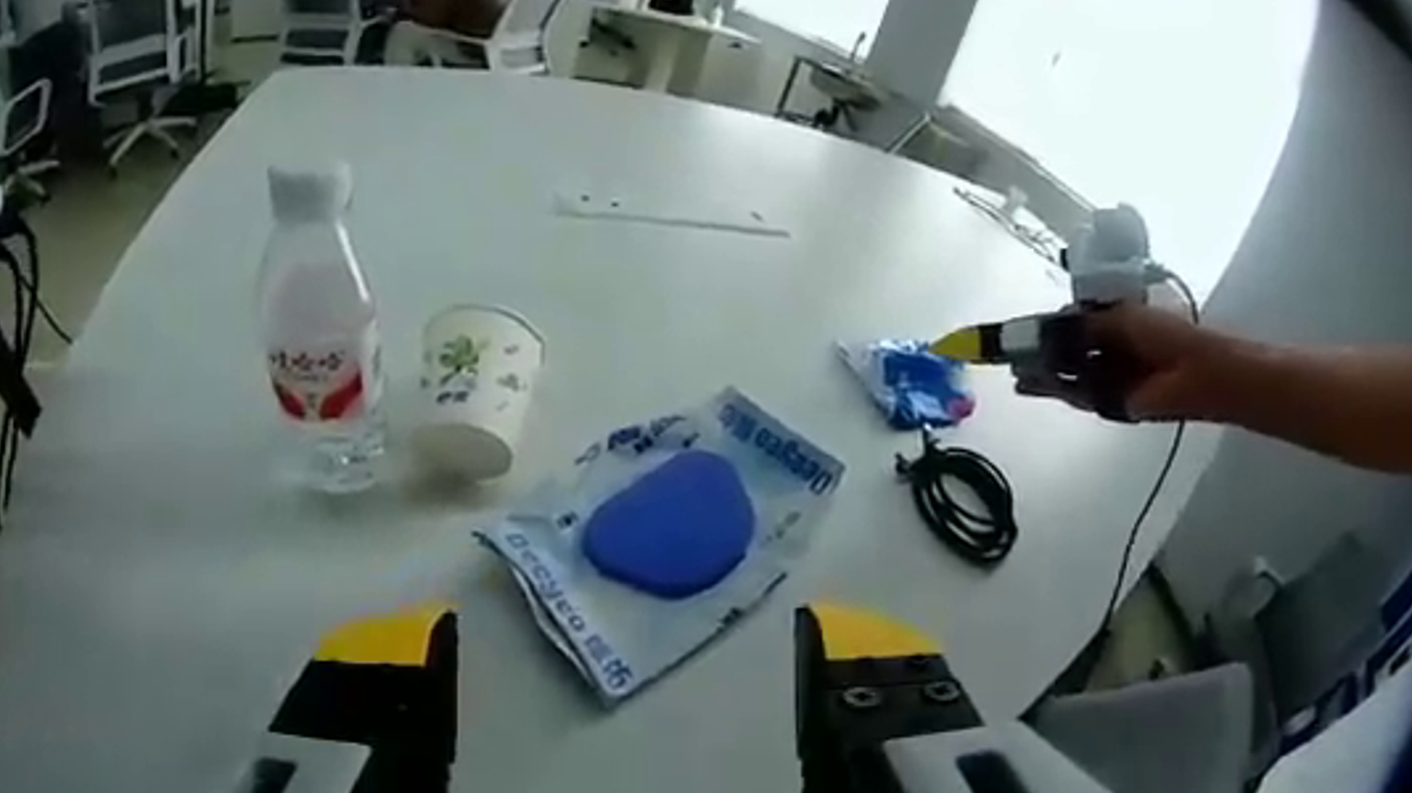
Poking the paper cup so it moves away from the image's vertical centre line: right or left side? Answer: right
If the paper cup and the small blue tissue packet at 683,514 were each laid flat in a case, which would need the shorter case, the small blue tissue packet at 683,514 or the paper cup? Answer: the paper cup
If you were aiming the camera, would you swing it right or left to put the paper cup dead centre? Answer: left
